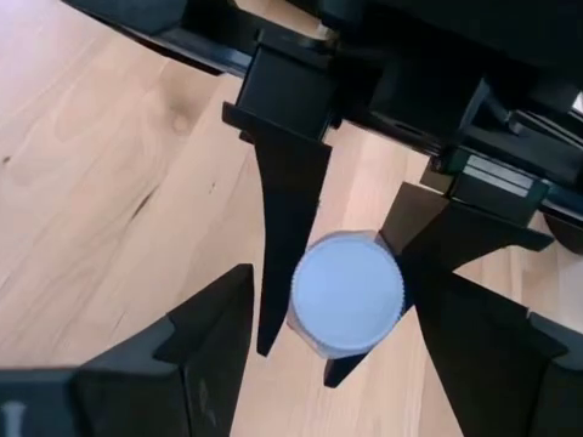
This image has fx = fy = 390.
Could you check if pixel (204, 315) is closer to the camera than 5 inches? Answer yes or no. yes
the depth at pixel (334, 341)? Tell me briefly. Depth: 3.5 inches.
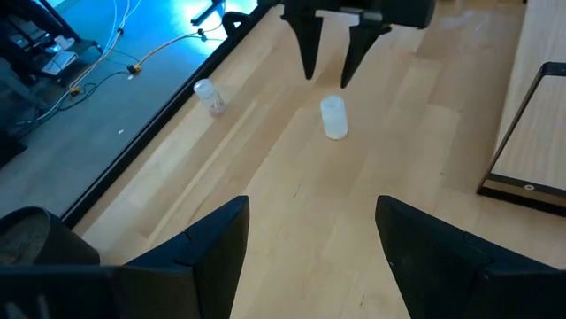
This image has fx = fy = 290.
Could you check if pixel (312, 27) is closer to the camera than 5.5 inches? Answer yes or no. no
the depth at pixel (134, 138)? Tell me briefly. Depth: 21.3 inches.
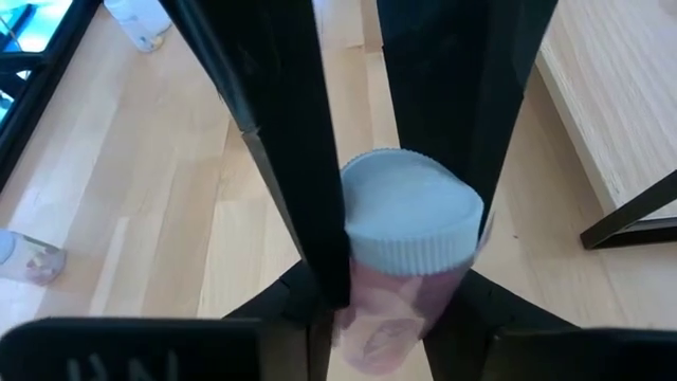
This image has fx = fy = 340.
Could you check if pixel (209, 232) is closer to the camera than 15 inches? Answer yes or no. yes
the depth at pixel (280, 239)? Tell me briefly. Depth: 10.7 inches.
